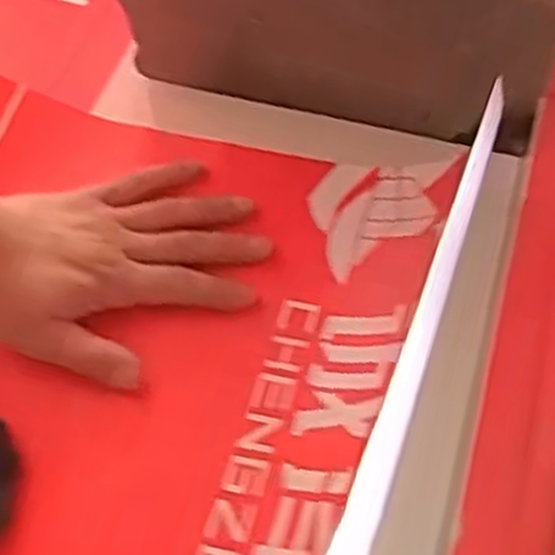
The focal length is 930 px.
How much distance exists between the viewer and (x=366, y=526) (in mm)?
388

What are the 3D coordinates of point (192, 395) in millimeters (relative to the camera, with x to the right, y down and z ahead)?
(-46, 64, 540)

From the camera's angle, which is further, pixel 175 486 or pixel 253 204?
pixel 253 204

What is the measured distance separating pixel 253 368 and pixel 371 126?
0.184 meters

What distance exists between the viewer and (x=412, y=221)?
0.549m

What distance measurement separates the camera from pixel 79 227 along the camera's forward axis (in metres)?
0.552

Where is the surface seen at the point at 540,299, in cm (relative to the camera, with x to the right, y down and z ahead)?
(15.6, 1.4, 54.2)

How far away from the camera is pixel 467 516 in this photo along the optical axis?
491 millimetres

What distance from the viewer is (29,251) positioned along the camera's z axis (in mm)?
533

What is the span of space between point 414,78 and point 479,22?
0.069 m

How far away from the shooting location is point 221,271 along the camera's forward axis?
21.98 inches

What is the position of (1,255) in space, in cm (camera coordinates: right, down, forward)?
(-14.2, -1.3, 51.3)

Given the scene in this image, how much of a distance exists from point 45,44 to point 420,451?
44.9 cm

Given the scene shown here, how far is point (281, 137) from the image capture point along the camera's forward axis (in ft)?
2.107

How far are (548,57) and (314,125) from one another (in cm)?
18.6

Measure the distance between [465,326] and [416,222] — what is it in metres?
0.067

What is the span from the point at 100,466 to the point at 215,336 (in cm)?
9.0

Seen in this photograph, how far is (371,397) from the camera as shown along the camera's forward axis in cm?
49.9

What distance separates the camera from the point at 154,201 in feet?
1.880
